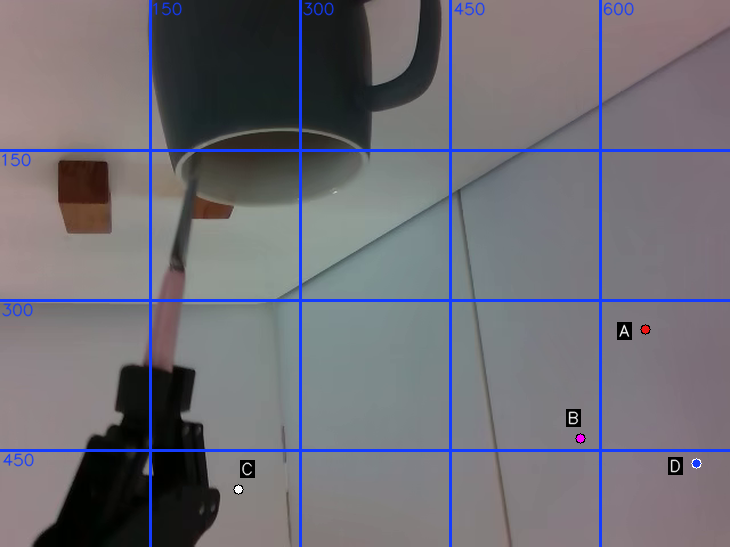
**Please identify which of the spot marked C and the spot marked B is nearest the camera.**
spot marked B

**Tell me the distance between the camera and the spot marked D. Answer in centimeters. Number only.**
38.7

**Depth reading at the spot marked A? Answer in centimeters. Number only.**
41.9

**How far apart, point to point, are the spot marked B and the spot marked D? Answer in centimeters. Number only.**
8.2

